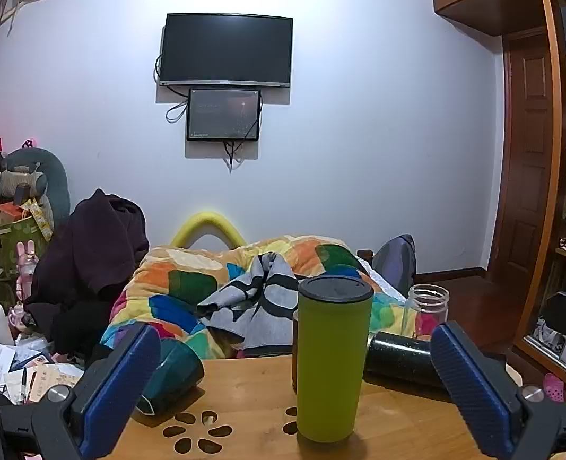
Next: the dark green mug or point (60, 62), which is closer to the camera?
dark green mug

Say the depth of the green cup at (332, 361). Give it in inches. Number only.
10.2

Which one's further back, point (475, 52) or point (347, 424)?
point (475, 52)

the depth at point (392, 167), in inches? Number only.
80.1

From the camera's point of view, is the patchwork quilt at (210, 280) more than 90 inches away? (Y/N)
N

